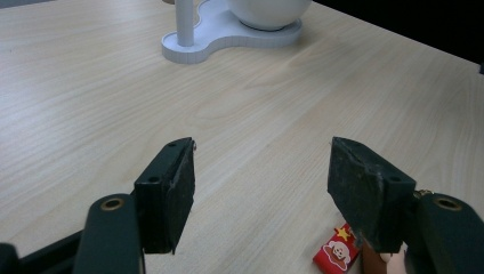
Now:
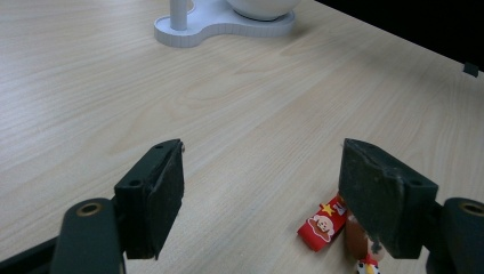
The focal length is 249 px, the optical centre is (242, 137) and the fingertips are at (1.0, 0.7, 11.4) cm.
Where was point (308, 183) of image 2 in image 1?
[322, 204]
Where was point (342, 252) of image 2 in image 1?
out of view
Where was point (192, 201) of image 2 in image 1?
[206, 228]
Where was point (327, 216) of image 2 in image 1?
[342, 241]
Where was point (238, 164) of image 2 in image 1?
[250, 187]
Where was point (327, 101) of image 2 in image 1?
[337, 113]
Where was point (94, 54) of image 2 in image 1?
[104, 75]
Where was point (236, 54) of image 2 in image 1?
[244, 67]
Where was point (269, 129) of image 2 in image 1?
[280, 147]
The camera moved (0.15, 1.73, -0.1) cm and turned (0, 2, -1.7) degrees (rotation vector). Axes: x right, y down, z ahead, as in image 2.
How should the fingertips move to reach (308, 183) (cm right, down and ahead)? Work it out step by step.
Match in image 1: (322, 204)
Lens distortion: small
With the camera's turn undone = (322, 204) rotated by (0, -2, 1.7) degrees = (311, 205)
Disparity in y = 205 - 183 = 22 px
Pixels from centre = 205 - 137 = 68 px
Depth = (focal length * move down - pixels from centre * move ahead) / disparity = (249 * 1.73 - 68 * (-0.1)) / 22 = (430.77 - (-6.8)) / 22 = 437.57 / 22 = 19.9 cm
Right of the camera = (x - centre x) * depth / focal length = (308 - 242) * 19.9 / 249 = 5.3 cm
Down from the camera = (y - centre y) * depth / focal length = (183 - 137) * 19.9 / 249 = 3.7 cm
Offset = (right, down, depth) - fingertips = (5.3, 3.7, 19.9) - (1.0, 0.7, 11.4) = (4.3, 3.0, 8.5) cm
Would closing now pinch that exact spot? no
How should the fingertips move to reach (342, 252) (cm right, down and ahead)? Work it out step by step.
Match in image 1: out of view, so can't triangulate
Depth by eye ~ 15.6 cm
Right of the camera ~ 6.4 cm
Down from the camera ~ 7.3 cm
Offset = (right, down, depth) - fingertips = (6.4, 7.3, 15.6) - (1.0, 0.7, 11.4) = (5.4, 6.6, 4.2) cm
Would closing now pinch that exact spot? no
